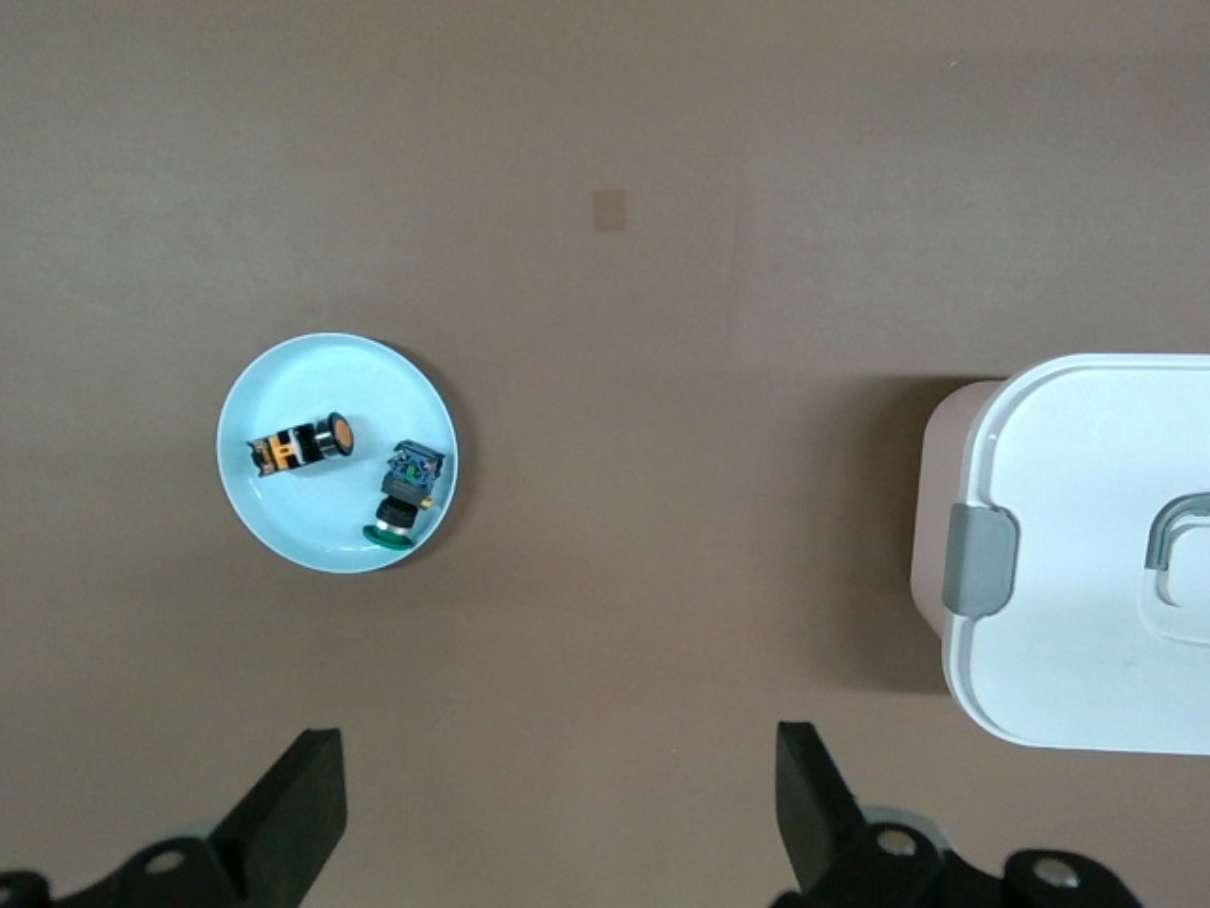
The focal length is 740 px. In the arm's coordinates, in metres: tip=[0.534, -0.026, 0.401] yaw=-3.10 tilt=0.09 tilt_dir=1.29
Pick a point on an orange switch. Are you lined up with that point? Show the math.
Orange switch: pixel (301, 441)
Where the gripper would land: (613, 448)
Offset right in the image ≈ -0.227 m
Offset up in the image ≈ 0.015 m
Image right, in the arm's axes = (cos(yaw), sin(yaw)) = (cos(-3.10), sin(-3.10)) = (-0.999, -0.042)
Image up, in the arm's axes = (-sin(yaw), cos(yaw)) = (0.042, -0.999)
Move = offset right × image right + offset up × image up = -0.227 × (-0.999, -0.042) + 0.015 × (0.042, -0.999) = (0.227, -0.005) m
Goal = tip + move = (0.534, -0.026) + (0.227, -0.005) = (0.761, -0.031) m
Length of the move = √(0.227² + (-0.005)²) = 0.227 m
Lined up (within 0.02 m)? 0.227 ≥ 0.02, so no
